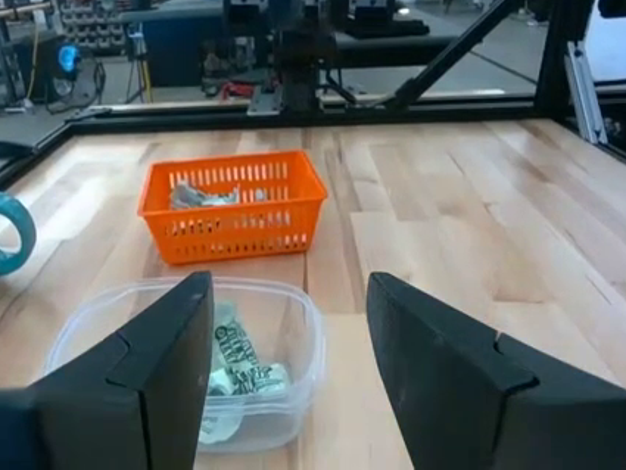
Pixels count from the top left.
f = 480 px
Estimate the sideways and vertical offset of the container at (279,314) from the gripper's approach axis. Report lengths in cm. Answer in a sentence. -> Move the gripper 1 cm to the right and 12 cm down.
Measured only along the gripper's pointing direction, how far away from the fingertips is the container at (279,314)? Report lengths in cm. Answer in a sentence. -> In the pointing direction, the distance still to close between the jaws and the container at (279,314) is 19 cm.
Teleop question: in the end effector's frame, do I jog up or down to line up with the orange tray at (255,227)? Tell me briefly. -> Move the gripper down.
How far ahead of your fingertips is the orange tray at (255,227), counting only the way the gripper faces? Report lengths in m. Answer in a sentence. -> Counting only the direction the gripper points, the orange tray at (255,227) is ahead of the jaw tips by 0.27 m.
